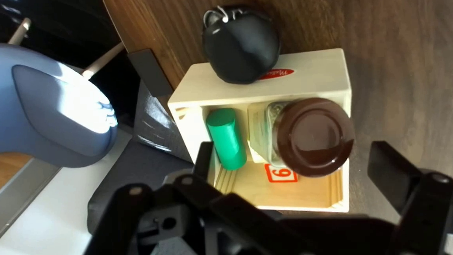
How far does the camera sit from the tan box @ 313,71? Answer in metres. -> 0.210 metres, roughly.
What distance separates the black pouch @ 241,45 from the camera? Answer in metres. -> 0.190 metres.
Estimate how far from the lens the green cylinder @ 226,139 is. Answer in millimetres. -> 276 millimetres.
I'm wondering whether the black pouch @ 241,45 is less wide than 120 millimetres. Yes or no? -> Yes
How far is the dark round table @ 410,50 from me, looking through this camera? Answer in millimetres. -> About 223 millimetres.
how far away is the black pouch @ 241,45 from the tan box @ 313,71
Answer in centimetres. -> The distance is about 5.7 centimetres.
